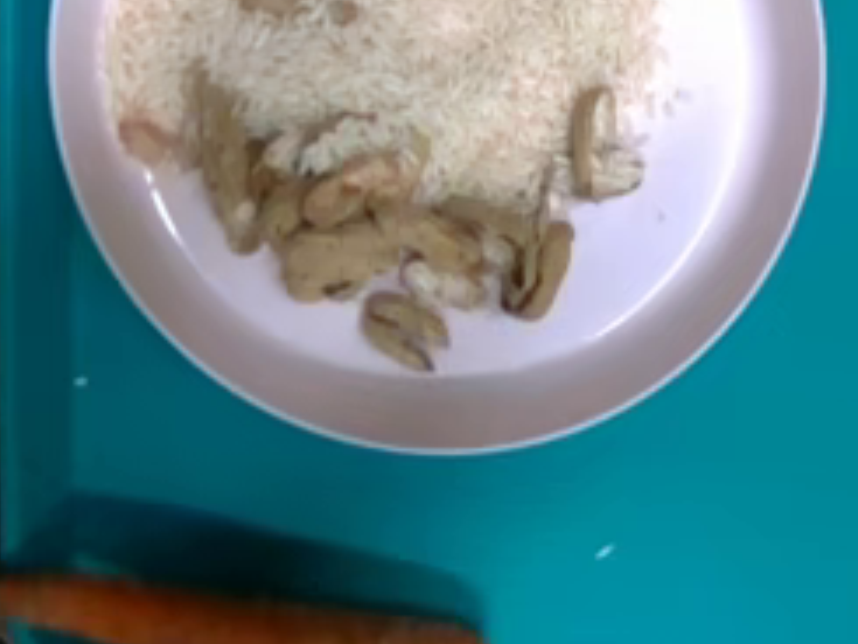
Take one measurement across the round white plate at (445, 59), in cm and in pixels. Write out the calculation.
Real size ≈ 18.5 cm
Opposite edges: (50, 59), (821, 59)
Size in pixels = 821 − 50 = 771 px
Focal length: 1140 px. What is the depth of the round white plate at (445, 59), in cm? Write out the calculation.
Distance from the camera = focal length × real size / size in pixels = 1140 × 18.5 / 771 = 27.4 cm
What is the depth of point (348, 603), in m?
0.309
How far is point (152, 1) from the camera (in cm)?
26.8
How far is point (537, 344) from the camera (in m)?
0.300
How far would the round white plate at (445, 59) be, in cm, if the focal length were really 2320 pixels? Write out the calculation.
Distance from the camera = focal length × real size / size in pixels = 2320 × 18.5 / 771 = 55.7 cm
